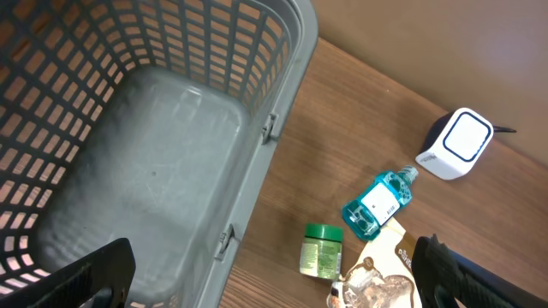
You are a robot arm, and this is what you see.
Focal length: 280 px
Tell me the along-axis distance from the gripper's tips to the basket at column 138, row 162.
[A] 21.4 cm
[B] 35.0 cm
[B]
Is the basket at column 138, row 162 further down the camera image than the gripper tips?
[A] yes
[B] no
[B]
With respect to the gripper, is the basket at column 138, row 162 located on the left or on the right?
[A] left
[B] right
[A]
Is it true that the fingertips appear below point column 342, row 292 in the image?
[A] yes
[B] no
[B]
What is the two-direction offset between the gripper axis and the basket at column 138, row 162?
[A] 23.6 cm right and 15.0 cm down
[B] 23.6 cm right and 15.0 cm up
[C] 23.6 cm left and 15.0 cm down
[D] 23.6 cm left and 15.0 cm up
[C]
